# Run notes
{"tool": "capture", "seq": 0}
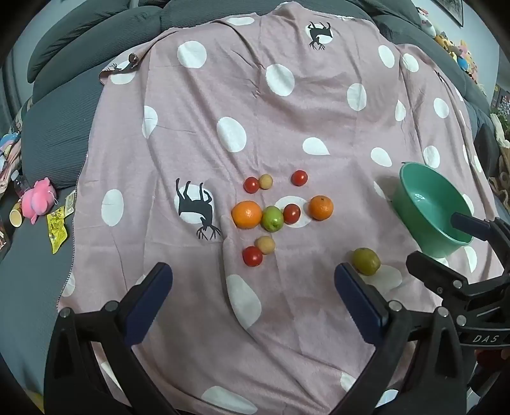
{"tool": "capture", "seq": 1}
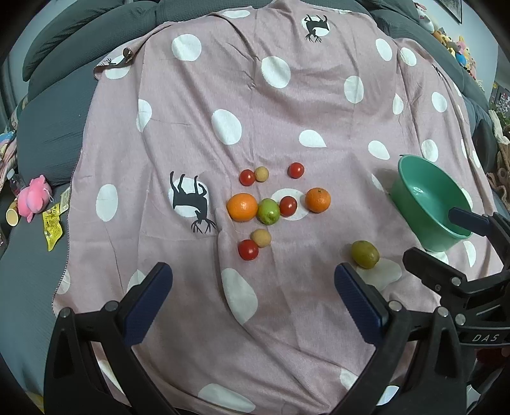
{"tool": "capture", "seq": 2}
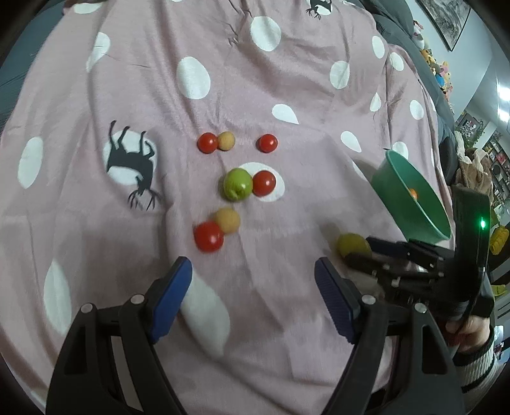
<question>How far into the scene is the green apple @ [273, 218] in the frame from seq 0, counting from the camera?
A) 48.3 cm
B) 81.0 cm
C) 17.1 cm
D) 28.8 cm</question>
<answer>D) 28.8 cm</answer>
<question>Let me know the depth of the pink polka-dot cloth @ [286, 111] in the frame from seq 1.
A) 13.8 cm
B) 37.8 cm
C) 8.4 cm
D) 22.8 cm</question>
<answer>B) 37.8 cm</answer>
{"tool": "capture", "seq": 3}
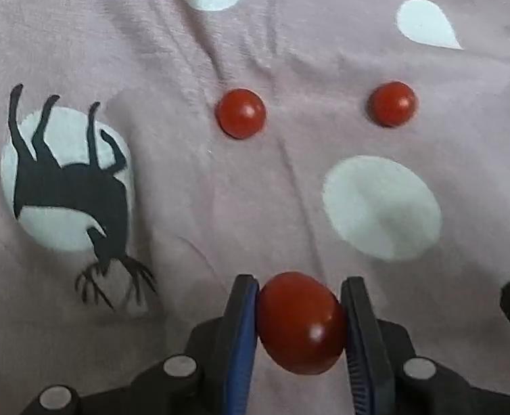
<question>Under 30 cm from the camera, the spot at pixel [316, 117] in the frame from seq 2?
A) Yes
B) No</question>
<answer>B) No</answer>
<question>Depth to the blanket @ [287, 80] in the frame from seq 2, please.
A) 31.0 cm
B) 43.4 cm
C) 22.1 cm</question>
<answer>A) 31.0 cm</answer>
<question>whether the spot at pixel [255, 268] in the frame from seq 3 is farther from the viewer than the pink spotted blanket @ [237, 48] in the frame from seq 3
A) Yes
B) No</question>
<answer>B) No</answer>
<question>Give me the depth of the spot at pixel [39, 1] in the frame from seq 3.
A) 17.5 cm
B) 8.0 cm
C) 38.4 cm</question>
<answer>A) 17.5 cm</answer>
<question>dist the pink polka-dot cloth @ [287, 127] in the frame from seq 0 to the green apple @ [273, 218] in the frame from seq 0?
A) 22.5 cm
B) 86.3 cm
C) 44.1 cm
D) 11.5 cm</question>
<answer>A) 22.5 cm</answer>
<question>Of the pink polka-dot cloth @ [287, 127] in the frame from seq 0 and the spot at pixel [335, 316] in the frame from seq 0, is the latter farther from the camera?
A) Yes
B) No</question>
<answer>B) No</answer>
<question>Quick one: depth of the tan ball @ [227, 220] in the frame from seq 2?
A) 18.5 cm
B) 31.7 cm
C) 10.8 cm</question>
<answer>A) 18.5 cm</answer>
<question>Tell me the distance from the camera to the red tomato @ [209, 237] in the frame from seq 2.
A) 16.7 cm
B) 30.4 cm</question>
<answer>A) 16.7 cm</answer>
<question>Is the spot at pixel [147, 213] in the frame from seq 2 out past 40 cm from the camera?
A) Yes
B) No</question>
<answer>B) No</answer>
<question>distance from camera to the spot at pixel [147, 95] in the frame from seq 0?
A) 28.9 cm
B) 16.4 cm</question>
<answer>A) 28.9 cm</answer>
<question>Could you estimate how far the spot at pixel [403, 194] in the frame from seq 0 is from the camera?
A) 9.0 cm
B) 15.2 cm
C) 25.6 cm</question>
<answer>C) 25.6 cm</answer>
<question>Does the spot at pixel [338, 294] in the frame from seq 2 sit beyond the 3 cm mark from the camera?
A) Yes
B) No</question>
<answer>A) Yes</answer>
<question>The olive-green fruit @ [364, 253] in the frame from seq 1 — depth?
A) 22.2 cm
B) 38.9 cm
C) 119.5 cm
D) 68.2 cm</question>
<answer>A) 22.2 cm</answer>
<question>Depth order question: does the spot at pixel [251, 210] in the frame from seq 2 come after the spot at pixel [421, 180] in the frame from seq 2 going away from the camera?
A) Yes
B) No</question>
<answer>B) No</answer>
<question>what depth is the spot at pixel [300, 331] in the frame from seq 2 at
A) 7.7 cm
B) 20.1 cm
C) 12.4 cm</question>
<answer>C) 12.4 cm</answer>
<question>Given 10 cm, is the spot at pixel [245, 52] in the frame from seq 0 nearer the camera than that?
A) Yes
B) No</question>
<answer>B) No</answer>
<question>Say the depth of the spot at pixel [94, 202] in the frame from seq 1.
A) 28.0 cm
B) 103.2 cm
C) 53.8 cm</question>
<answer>A) 28.0 cm</answer>
